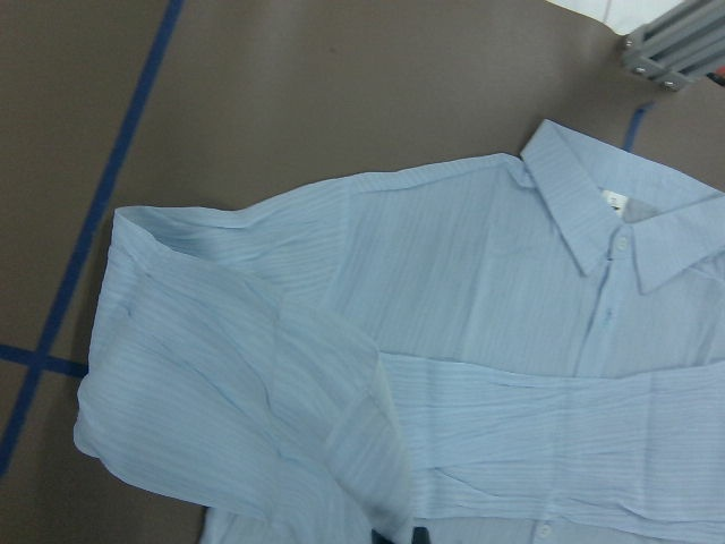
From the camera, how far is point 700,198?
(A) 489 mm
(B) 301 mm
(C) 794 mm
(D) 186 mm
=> A
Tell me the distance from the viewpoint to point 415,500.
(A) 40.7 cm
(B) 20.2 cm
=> A
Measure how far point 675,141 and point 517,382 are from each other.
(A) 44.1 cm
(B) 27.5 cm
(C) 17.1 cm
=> B
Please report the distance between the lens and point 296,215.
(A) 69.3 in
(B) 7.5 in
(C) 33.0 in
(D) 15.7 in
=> D
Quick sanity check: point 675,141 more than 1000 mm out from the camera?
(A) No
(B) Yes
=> A
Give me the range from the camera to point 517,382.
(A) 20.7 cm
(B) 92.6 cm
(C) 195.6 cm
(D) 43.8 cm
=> D
